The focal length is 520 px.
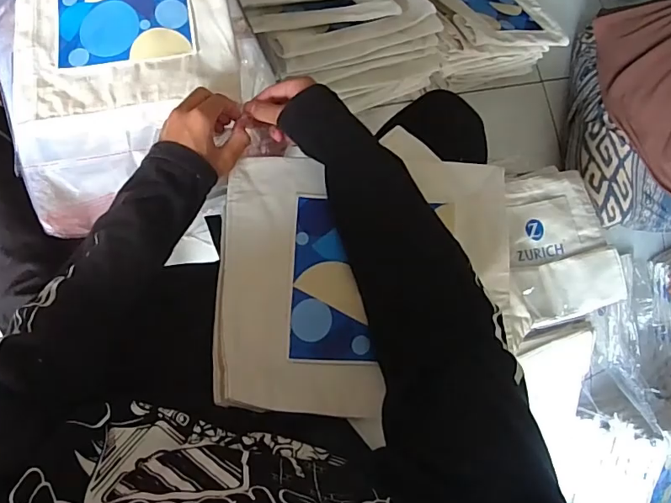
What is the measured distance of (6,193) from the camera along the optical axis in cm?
45.2

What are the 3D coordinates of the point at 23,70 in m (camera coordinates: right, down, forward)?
(-0.330, -0.197, 0.460)

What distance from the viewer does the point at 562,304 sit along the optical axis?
81.0cm

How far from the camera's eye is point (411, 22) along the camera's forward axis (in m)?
0.803

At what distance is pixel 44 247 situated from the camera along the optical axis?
45.2 centimetres

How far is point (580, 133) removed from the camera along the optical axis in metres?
1.147

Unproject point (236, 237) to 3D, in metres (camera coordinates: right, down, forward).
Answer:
(-0.090, -0.013, 0.466)

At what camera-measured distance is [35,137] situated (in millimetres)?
467

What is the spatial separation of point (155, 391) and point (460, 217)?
32.3cm

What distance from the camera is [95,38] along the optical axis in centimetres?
48.3

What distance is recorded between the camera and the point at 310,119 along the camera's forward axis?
47.8cm

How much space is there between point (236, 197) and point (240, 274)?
8.0 cm

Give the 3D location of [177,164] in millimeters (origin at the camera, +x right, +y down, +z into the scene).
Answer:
(-138, -77, 435)

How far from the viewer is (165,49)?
0.502m
